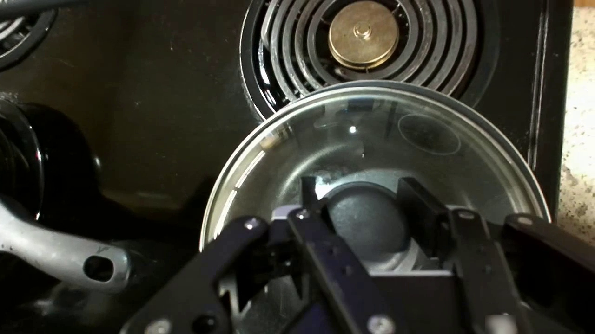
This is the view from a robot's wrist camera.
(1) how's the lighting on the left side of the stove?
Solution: dim, mostly in shadow
(2) What distance is the spot at column 192, row 141 from the camera at (centimetres)?
Solution: Approximately 33.9 cm.
(3) Does the camera see the spot at column 62, row 86 from a shorter distance than the spot at column 536, row 94?
Solution: Nope
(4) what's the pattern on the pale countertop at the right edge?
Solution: speckled
(5) camera distance: the dark round knob seen at column 366, row 218 less than the spot at column 575, row 207?
Solution: Yep
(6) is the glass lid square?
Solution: no, it's round
